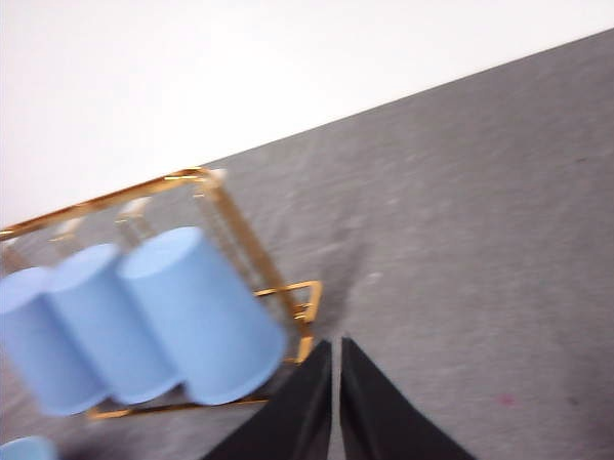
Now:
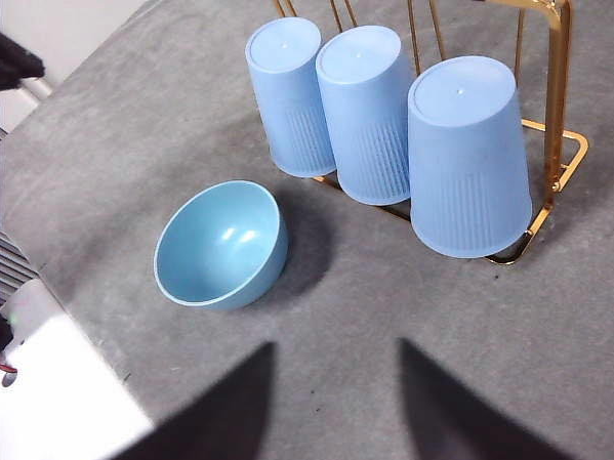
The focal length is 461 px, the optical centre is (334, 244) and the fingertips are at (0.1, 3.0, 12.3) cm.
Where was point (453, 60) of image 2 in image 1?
[156, 237]
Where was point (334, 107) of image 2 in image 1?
[74, 312]
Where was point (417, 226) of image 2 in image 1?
[198, 391]
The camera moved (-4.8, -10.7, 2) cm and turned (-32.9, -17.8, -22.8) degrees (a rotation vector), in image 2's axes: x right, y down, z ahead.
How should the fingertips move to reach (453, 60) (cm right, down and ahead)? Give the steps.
Same point in image 1: (156, 237)
Lens distortion: small
Corrected for the turn = (156, 237) rotated by (32.9, 17.8, 22.8) degrees = (364, -104)
Shift in y = -104 - 60 = -164 px
Pixels from centre = -104 - 244 = -348 px
Depth = (focal length * move down - pixels from centre * move ahead) / shift = (461 * (-10.7) - (-348) * 2) / (-164) = (-4932.7 - (-696)) / (-164) = -4236.7 / (-164) = 25.8 cm
Right of the camera = (x - centre x) * depth / focal length = (453 - 334) * 25.8 / 461 = 6.7 cm
Down from the camera = (y - centre y) * depth / focal length = (60 - 244) * 25.8 / 461 = -10.3 cm
Offset = (right, down, depth) - fingertips = (6.7, -10.3, 25.8) - (0.1, 3.0, 12.3) = (6.6, -13.3, 13.5) cm
If I closed now, would that point be between the fingertips? no
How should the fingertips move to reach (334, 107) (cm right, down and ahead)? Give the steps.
Same point in image 1: (74, 312)
Lens distortion: small
Corrected for the turn = (74, 312) rotated by (32.9, 17.8, 22.8) degrees = (265, -38)
Shift in y = -38 - 107 = -145 px
Pixels from centre = -38 - 244 = -282 px
Depth = (focal length * move down - pixels from centre * move ahead) / shift = (461 * (-10.7) - (-282) * 2) / (-145) = (-4932.7 - (-564)) / (-145) = -4368.7 / (-145) = 30.1 cm
Right of the camera = (x - centre x) * depth / focal length = (334 - 334) * 30.1 / 461 = 0.0 cm
Down from the camera = (y - centre y) * depth / focal length = (107 - 244) * 30.1 / 461 = -8.9 cm
Offset = (right, down, depth) - fingertips = (0.0, -8.9, 30.1) - (0.1, 3.0, 12.3) = (-0.1, -11.9, 17.8) cm
If I closed now, would that point be between the fingertips? no
